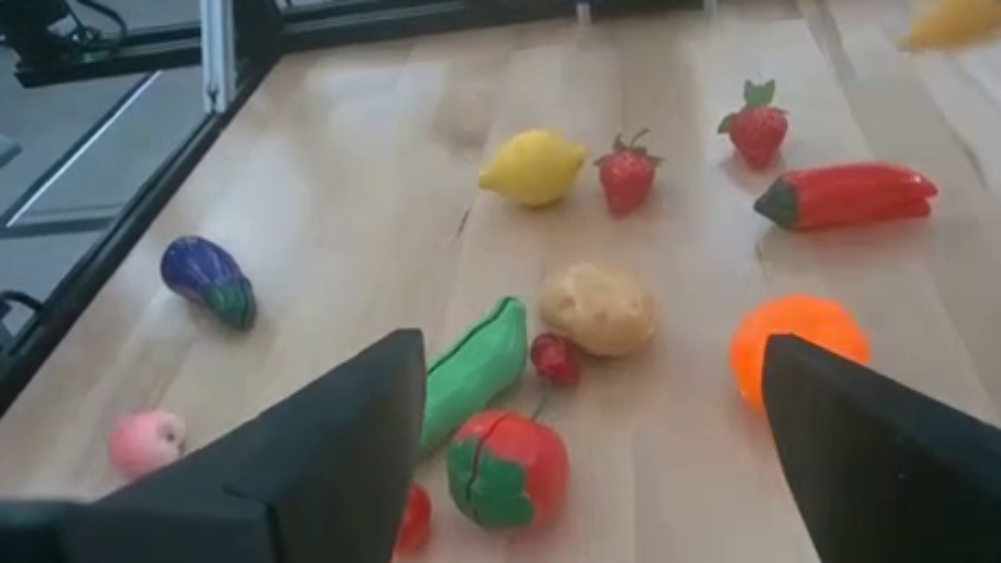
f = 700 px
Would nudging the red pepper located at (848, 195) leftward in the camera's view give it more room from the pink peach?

no

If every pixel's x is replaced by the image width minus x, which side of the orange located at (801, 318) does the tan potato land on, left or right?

right

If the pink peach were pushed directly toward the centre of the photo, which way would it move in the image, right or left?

right

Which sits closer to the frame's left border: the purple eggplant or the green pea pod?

the purple eggplant

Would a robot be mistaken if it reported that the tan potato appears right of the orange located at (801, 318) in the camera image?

yes

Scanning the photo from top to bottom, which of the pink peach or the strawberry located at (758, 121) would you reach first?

the strawberry

